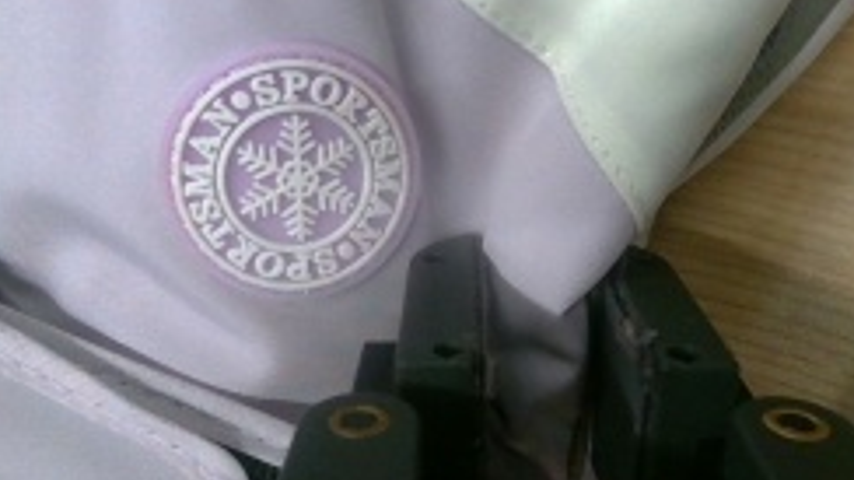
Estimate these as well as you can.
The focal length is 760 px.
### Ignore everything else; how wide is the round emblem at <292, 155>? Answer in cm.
2.8 centimetres

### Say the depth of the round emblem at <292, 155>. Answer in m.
0.086 metres

